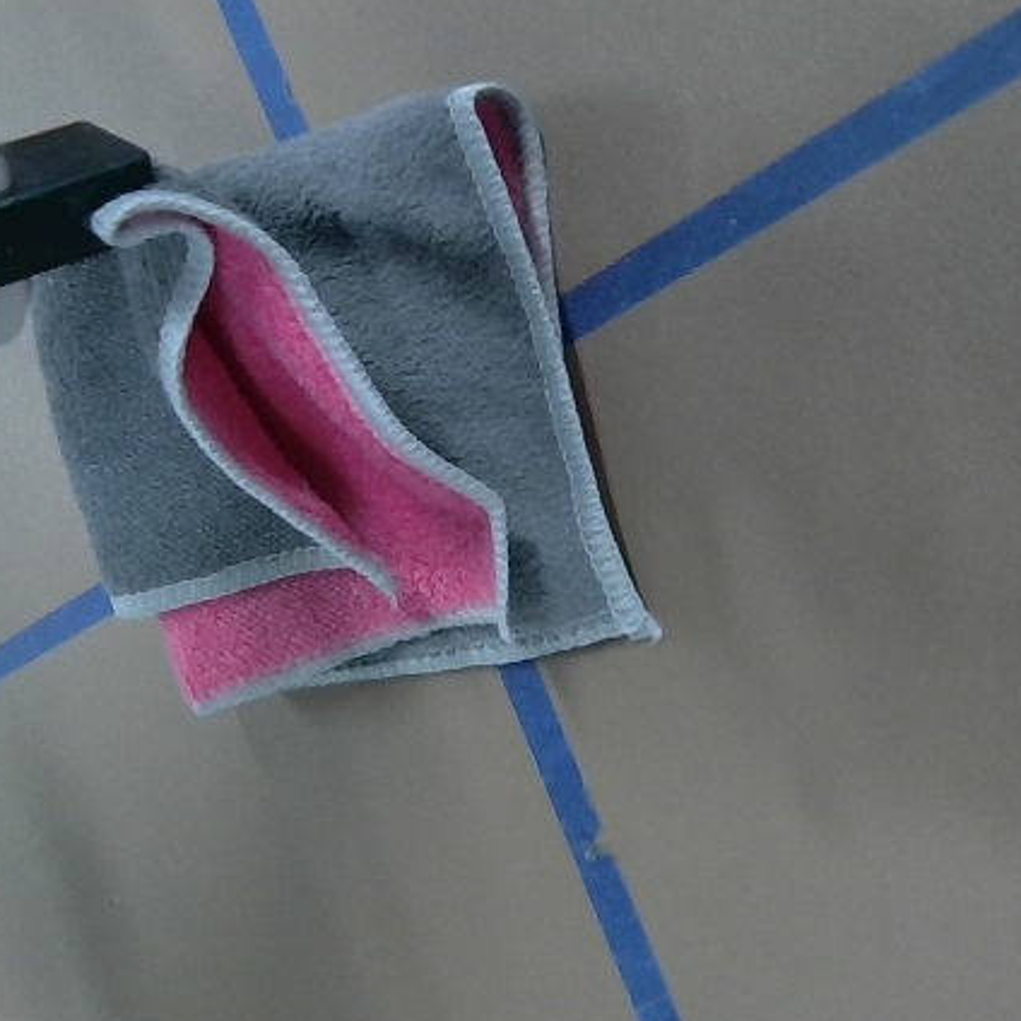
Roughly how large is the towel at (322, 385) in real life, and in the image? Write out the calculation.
Real size ≈ 12.2 cm
Edges: (266, 151), (391, 675)
Apparent size = √((391 − 266)² + (675 − 151)²) = 539 px
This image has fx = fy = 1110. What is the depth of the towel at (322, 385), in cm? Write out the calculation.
Distance from the camera = focal length × real size ÷ apparent size = 1110 × 12.2 ÷ 539 = 25.1 cm
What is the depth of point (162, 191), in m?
0.201
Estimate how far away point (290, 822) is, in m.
0.286
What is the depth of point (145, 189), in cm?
19.9
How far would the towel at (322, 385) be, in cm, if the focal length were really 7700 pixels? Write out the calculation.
Distance from the camera = focal length × real size ÷ apparent size = 7700 × 12.2 ÷ 539 = 174.3 cm
